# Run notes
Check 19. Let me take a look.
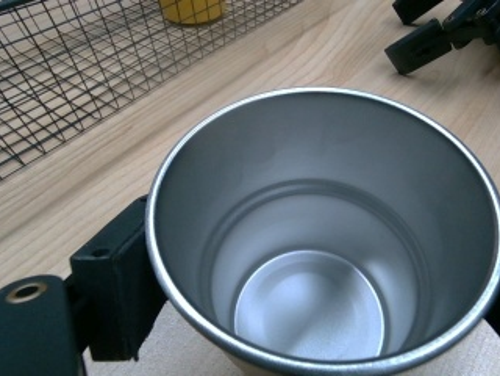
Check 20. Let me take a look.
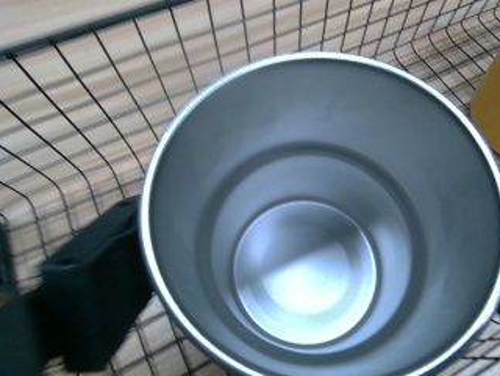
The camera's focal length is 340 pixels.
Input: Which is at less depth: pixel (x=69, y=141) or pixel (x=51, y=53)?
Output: pixel (x=69, y=141)
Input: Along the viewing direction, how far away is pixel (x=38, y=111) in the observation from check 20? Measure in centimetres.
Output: 19.6 centimetres
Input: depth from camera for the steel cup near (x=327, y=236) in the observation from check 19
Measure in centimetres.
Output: 11.4 centimetres
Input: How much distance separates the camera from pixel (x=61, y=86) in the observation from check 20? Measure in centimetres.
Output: 20.3 centimetres
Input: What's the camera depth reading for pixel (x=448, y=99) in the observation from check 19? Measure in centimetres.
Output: 22.4 centimetres
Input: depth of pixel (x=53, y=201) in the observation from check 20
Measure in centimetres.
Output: 17.2 centimetres
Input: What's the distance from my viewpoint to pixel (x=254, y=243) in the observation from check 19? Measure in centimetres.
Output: 11.1 centimetres
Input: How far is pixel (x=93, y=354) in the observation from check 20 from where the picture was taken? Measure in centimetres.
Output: 6.6 centimetres
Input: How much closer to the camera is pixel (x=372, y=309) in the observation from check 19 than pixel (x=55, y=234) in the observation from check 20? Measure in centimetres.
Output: 6.0 centimetres
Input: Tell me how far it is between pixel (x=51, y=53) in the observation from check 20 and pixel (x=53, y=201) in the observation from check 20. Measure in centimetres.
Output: 10.1 centimetres
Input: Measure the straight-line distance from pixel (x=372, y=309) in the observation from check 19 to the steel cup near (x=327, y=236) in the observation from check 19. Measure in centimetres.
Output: 2.7 centimetres
